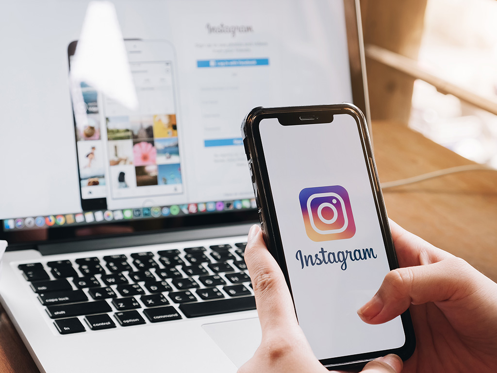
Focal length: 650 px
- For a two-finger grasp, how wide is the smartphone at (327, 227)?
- About 74 mm, judging by the image.
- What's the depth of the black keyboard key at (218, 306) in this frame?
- It's about 433 mm away.
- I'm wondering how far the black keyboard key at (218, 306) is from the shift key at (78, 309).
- 90 mm or so.
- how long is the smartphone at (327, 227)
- 162 mm or so.
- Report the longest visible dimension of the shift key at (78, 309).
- around 41 mm
